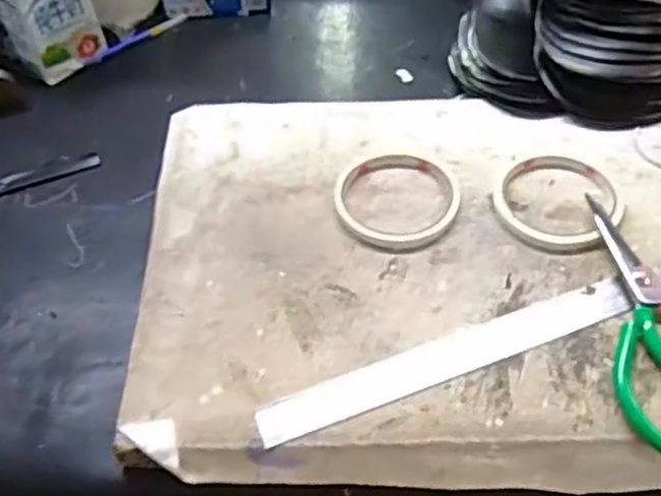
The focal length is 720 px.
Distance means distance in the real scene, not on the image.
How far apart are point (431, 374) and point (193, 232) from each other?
18.9cm

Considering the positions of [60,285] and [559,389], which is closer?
[559,389]

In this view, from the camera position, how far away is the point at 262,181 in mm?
530

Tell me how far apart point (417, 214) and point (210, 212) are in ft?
0.474

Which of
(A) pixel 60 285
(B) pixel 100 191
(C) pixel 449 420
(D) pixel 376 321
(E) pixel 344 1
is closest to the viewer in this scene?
(C) pixel 449 420

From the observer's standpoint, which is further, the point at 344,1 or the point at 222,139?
the point at 344,1

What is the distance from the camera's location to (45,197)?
0.570 meters

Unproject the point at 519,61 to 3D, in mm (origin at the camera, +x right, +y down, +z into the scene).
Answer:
(160, -157, 599)

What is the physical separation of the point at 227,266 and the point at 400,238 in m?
0.117

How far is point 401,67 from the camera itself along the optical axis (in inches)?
26.24

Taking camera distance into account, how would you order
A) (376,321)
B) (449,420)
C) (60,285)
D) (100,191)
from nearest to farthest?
1. (449,420)
2. (376,321)
3. (60,285)
4. (100,191)

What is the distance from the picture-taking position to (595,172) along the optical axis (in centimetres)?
51.3

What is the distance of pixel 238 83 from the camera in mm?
663

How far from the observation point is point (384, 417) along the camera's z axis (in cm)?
40.8

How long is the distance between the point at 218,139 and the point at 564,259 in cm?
27.0

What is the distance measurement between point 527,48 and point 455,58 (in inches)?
2.58

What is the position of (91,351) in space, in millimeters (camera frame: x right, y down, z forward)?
(-153, 67, 480)

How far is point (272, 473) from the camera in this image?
40.4cm

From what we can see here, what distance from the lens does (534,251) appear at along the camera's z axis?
0.479 meters

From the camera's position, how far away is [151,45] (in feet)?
2.306

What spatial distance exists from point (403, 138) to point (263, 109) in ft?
0.382

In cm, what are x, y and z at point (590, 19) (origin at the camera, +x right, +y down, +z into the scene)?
(21.0, -18.3, 56.8)

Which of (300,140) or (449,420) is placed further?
(300,140)
